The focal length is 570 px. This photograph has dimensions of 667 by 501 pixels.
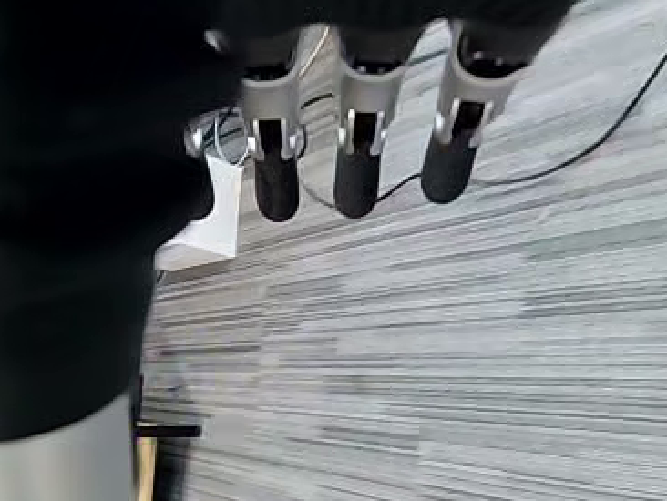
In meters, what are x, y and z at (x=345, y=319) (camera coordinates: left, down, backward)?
(-0.018, 0.113, -0.929)

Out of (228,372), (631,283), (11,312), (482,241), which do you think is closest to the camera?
(11,312)

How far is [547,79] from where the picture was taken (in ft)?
2.626

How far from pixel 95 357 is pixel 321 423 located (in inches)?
35.36

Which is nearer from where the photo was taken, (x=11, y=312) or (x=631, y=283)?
(x=11, y=312)

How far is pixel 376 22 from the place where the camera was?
77mm

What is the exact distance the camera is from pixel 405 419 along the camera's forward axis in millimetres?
811

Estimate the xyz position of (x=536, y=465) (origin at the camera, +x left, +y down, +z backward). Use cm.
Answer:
(-23.3, 25.0, -68.1)

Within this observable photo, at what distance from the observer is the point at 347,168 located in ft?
0.604

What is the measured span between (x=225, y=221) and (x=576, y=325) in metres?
0.714

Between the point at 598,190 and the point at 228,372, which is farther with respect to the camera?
the point at 228,372

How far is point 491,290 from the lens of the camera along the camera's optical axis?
0.776 metres

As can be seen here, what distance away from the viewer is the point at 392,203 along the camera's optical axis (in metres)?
0.919

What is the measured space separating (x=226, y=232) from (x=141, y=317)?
1142 mm

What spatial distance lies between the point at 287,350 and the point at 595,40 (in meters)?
0.616

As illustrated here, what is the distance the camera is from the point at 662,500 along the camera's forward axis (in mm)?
594

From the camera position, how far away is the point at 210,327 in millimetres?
1182

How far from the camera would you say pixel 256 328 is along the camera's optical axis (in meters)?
1.080

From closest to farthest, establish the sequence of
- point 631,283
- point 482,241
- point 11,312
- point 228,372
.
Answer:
point 11,312
point 631,283
point 482,241
point 228,372

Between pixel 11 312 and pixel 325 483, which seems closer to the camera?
pixel 11 312

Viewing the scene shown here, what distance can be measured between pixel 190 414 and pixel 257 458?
246 mm

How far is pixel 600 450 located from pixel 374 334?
339 millimetres

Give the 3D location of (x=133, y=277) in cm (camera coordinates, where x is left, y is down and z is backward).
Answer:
(2.1, 0.3, -5.8)
